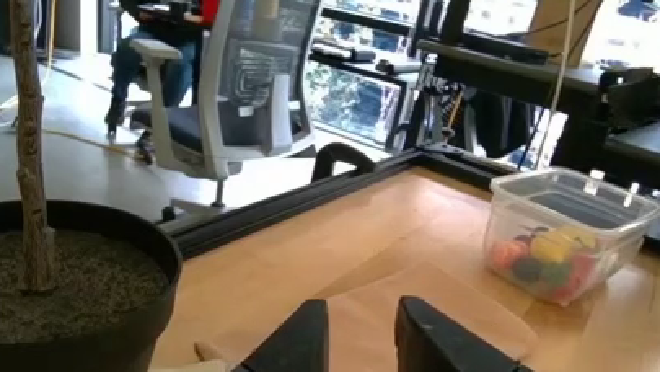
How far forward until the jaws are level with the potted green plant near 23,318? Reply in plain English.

Depth-wise, along the approach, the potted green plant near 23,318 lies in front of the fingers by 9.3 cm.

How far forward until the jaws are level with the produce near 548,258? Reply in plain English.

Depth-wise, along the approach, the produce near 548,258 lies in front of the fingers by 33.5 cm.

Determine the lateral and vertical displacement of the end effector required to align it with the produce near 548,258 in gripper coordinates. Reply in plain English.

In the tool frame, pointing the fingers straight at the produce near 548,258 calls for a shift of 19.7 cm to the right and 12.5 cm down.

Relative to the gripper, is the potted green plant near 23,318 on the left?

yep

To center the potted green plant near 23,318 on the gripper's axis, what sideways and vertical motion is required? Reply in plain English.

In the gripper's own frame, pointing the fingers straight at the potted green plant near 23,318 calls for a shift of 12.9 cm to the left and 5.1 cm down.

